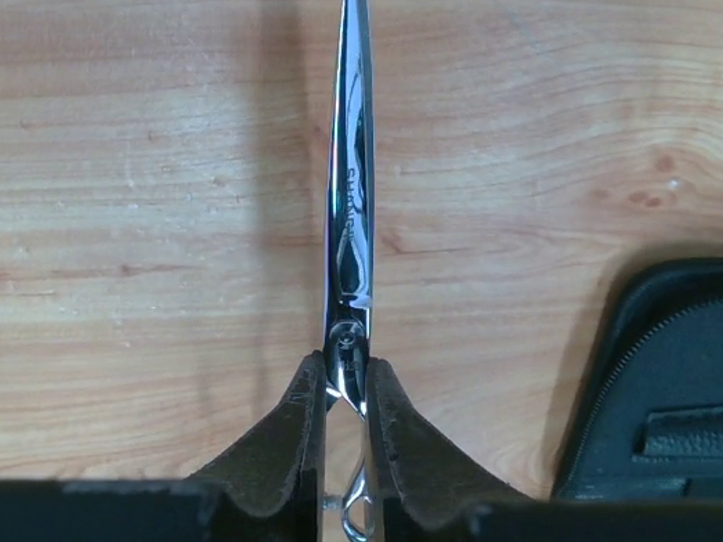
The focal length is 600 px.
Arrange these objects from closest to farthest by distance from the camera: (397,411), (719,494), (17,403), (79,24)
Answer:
(397,411), (79,24), (17,403), (719,494)

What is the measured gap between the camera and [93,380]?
18.6 cm

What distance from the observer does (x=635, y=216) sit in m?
0.175

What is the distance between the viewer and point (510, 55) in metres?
0.151

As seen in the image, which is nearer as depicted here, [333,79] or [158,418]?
[333,79]

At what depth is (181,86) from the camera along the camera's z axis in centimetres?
14.7

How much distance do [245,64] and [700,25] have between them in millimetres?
113

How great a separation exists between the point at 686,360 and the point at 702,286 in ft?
0.089

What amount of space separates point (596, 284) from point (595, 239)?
0.051ft

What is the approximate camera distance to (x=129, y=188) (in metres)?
0.158

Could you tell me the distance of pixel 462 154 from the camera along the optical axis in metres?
0.161

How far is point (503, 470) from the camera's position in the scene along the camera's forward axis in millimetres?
220

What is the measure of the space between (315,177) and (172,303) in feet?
0.189

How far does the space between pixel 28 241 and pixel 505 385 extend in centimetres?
15.2

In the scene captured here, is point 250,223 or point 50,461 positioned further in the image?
point 50,461

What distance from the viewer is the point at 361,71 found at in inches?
4.71

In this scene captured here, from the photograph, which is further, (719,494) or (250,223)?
(719,494)

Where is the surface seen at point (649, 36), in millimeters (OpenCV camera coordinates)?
(71, -58, 151)

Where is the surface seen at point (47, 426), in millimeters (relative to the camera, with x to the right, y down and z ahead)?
(-104, 51, 193)

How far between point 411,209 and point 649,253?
75mm

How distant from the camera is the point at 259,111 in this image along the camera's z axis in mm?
152

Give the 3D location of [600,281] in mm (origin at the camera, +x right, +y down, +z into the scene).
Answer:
(73, 3, 184)

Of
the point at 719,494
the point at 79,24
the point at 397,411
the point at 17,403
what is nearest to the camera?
the point at 397,411
